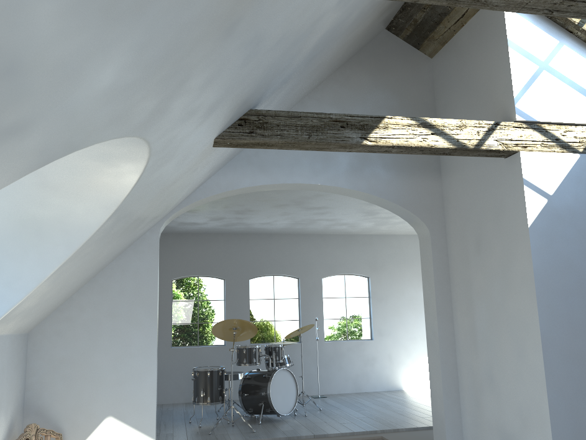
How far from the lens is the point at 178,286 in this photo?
32.5 ft

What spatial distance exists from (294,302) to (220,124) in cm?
710

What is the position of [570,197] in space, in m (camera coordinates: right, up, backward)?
(2.16, 0.18, -4.30)

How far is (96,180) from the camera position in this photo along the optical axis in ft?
10.2

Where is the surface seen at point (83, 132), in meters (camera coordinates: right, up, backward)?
(-0.77, 0.32, -2.01)

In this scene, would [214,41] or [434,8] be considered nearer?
[214,41]

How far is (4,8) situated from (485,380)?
15.1 feet

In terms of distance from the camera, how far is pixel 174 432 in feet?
22.8

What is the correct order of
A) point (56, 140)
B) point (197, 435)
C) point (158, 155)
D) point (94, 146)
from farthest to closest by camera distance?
point (197, 435) > point (158, 155) > point (94, 146) > point (56, 140)

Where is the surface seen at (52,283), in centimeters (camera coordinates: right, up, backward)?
(-160, -42, -366)

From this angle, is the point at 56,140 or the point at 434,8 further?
the point at 434,8

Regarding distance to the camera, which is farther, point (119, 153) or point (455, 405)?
point (455, 405)

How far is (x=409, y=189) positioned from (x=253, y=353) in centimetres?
350

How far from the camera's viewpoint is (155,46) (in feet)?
6.18

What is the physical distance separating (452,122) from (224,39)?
2.41 meters

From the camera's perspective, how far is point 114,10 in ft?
4.92

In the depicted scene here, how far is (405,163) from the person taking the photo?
215 inches

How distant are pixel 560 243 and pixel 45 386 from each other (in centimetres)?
418

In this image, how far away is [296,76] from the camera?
4.20m

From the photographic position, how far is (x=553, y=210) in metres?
4.24

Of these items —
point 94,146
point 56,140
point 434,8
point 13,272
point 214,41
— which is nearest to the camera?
point 56,140

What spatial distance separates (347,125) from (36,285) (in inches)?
92.7

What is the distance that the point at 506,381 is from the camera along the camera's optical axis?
4.44 m
